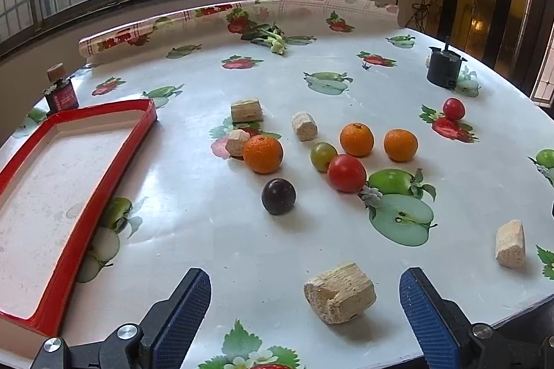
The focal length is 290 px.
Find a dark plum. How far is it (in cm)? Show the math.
Position in the image: (277, 196)
Opposite edges: (270, 180), (287, 213)
Apparent size = sqrt((287 - 270)^2 + (213 - 180)^2) = 37 px
Actual size ≈ 2.8 cm
Depth = focal length * actual size / apparent size = 290 * 2.8 / 37 = 21.9 cm
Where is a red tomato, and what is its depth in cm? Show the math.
Position in the image: (346, 173)
Opposite edges: (327, 166), (366, 182)
Apparent size = sqrt((366 - 327)^2 + (182 - 166)^2) = 42 px
Actual size ≈ 3.5 cm
Depth = focal length * actual size / apparent size = 290 * 3.5 / 42 = 24.2 cm
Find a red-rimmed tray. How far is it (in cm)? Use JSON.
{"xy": [97, 186], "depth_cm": 20.6}
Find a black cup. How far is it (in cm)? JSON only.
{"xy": [444, 66], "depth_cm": 42.7}
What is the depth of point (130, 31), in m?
0.51
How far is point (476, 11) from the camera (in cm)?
104.8
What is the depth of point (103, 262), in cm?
18.7
